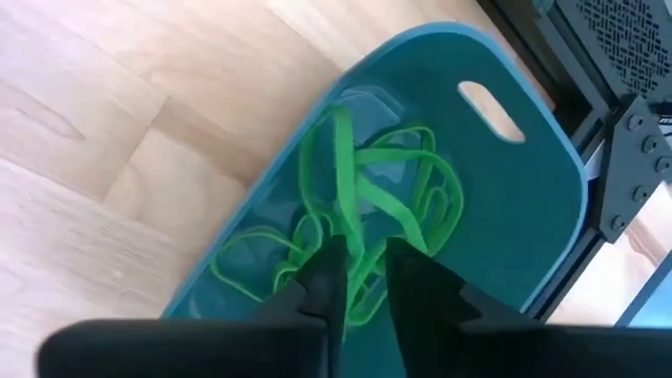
Tell me the sideways distance I'd have to cover to line up with the teal basket located at [525, 200].
=> right: 6.4 cm
How far should the end effector advance along its axis to be level with the teal basket located at [525, 200]?
=> 3.1 cm
